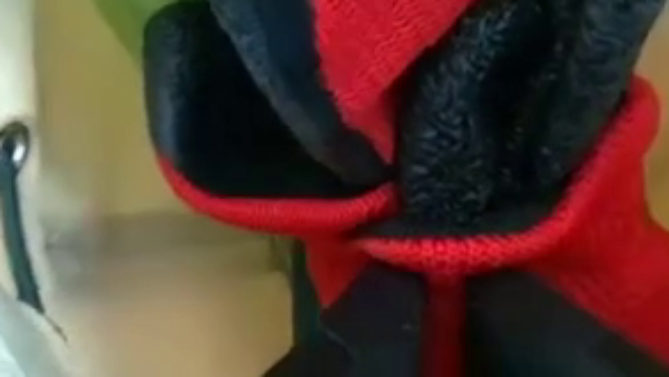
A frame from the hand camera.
Operator: the surface at x=327, y=318 further from lens than the surface at x=640, y=268
Robot: No
Operator: Please determine how far apart the surface at x=592, y=53 and the surface at x=640, y=268 are. No need to be exact. Tell me briefly.
Robot: The distance from the surface at x=592, y=53 to the surface at x=640, y=268 is 0.04 meters.
Operator: What's the camera depth reading for the surface at x=567, y=190? No need to be exact. Tell me briefly.
Robot: The surface at x=567, y=190 lies at roughly 0.09 meters from the camera.
Operator: I want to know how far the surface at x=592, y=53 is from the camera. No need to be exact. Tell me briefly.
Robot: Along the camera's viewing axis, the surface at x=592, y=53 is 0.08 meters out.
Operator: Estimate how far from the lens the surface at x=448, y=263 is. No need to be exact. Tell me briefly.
Robot: Looking through the camera, the surface at x=448, y=263 is about 0.09 meters away.
